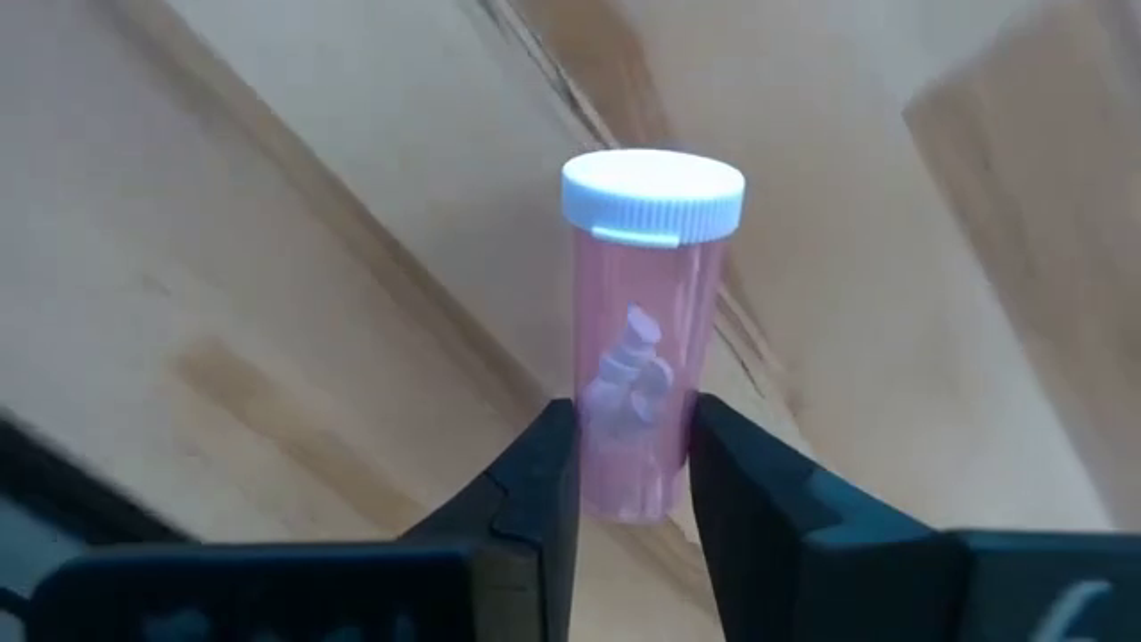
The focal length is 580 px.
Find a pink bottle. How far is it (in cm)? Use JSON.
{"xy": [651, 202], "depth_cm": 7.8}
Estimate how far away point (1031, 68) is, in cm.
9.8
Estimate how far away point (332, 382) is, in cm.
11.9
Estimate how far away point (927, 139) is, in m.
0.103
